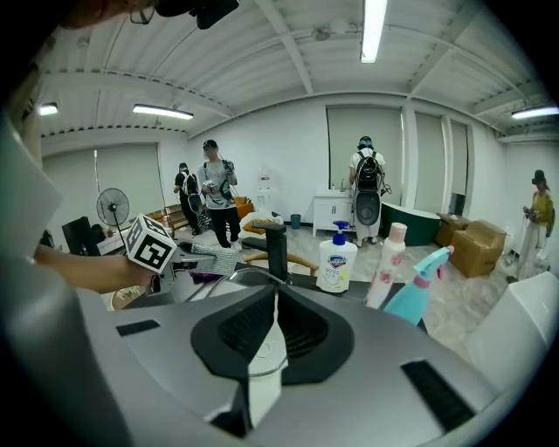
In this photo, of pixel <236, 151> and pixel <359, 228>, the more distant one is pixel <236, 151>.
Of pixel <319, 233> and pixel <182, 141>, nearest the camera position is pixel <319, 233>.
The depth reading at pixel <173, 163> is 3.12 meters.
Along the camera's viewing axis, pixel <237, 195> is 3.31 meters out.
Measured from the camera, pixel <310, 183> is 2.60 meters away.
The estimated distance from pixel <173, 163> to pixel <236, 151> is 2.11 meters.
